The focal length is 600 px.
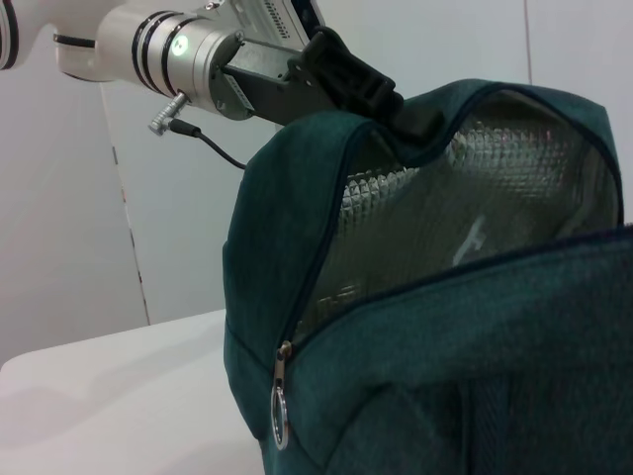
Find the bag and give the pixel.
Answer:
[475,376]

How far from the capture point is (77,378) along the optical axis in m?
0.603

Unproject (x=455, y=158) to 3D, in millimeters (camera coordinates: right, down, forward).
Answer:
(70, -43, 319)

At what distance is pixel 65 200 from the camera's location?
4.545ft

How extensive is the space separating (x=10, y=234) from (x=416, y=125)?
1299 mm

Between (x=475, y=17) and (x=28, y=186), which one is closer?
(x=475, y=17)

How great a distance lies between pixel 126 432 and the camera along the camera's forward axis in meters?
0.495

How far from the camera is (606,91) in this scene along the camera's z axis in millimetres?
558

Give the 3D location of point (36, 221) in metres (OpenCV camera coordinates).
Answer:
(-0.653, -0.042, 1.374)

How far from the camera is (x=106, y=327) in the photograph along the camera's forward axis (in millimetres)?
1488

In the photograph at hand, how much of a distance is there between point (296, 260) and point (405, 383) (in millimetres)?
83

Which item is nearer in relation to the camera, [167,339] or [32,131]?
[167,339]

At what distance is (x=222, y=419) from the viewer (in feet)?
1.639

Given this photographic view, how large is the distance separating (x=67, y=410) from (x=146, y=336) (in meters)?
0.170

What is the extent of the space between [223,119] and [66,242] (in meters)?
0.468

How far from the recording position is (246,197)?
302 mm

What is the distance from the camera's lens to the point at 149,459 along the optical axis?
0.454 metres

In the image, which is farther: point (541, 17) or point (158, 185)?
point (158, 185)
